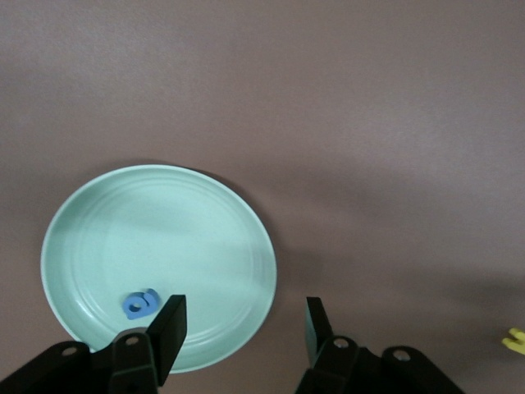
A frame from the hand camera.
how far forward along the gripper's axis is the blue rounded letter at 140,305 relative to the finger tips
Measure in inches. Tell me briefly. 5.2 in from the fingertips.
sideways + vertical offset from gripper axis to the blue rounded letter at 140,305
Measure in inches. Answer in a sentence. Move the gripper 4.3 in to the left and 1.9 in down.
